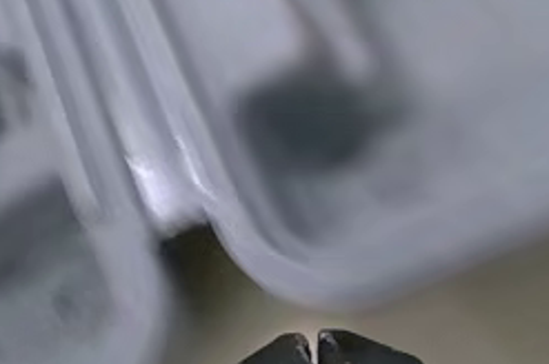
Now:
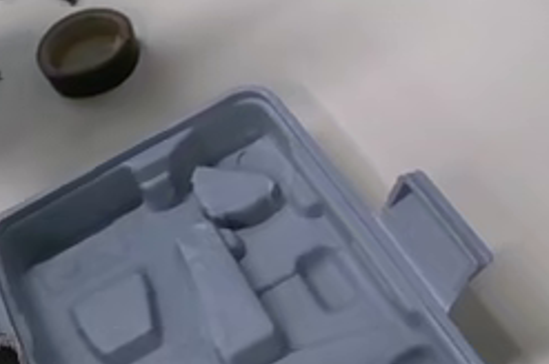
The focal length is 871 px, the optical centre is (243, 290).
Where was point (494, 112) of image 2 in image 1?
out of view
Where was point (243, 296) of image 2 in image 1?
out of view
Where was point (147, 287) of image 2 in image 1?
out of view
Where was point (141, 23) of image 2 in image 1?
out of view
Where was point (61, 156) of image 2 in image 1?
out of view
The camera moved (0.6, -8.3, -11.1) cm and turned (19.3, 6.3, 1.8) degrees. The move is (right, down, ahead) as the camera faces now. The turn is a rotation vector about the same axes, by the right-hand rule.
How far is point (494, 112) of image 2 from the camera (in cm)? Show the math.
Same point in image 1: out of view, so can't triangulate
Depth ~ 31.7 cm
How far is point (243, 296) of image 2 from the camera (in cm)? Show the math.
Same point in image 1: out of view, so can't triangulate
Depth ~ 27.9 cm
